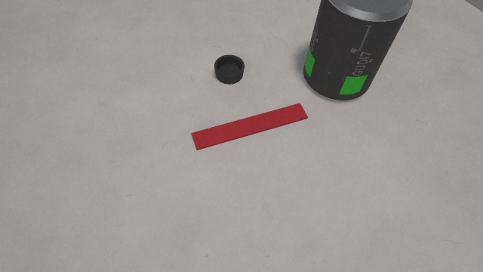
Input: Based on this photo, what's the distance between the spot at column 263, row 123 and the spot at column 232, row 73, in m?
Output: 0.073 meters
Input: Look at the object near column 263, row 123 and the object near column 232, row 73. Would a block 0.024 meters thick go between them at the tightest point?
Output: yep
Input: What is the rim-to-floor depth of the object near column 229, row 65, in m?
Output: 0.010 meters
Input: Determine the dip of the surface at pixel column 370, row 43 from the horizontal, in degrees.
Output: 90 degrees
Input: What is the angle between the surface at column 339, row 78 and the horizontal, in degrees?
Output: 90 degrees
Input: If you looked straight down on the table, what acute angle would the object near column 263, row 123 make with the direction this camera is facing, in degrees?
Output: 68 degrees
